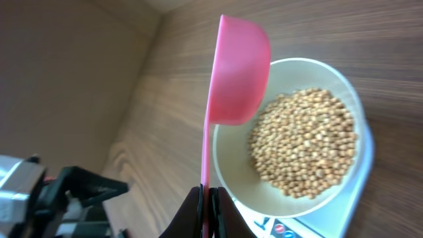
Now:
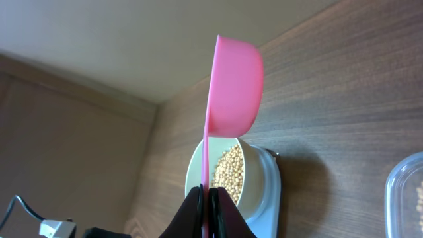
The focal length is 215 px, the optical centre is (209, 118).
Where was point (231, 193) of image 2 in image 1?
[290, 159]
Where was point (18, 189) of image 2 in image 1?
out of view
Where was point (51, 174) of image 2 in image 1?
[22, 78]
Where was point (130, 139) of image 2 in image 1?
[124, 52]
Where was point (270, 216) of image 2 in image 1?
[349, 206]
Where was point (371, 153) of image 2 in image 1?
out of view
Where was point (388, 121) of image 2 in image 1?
out of view
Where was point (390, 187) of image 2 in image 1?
out of view
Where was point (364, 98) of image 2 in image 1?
out of view
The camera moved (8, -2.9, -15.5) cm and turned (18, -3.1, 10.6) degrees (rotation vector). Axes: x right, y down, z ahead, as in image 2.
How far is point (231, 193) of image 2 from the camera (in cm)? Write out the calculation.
Match in image 1: (290, 159)
Lens distortion: small
With the camera's turn undone = (290, 159) rotated by (-18, 3.1, -10.6) degrees = (327, 218)
Parallax in x = 327 - 231 = 96 px
Pixels from centre = 327 - 209 = 118 px
Depth = (focal length · move right - pixels from centre · move ahead) / parallax = (215 · 8 - 118 · (-15.5)) / 96 = (1720 - (-1829)) / 96 = 3549 / 96 = 37.0 cm
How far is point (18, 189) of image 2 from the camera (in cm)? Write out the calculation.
Match in image 1: out of view, so can't triangulate
Depth by eye ≈ 82.6 cm
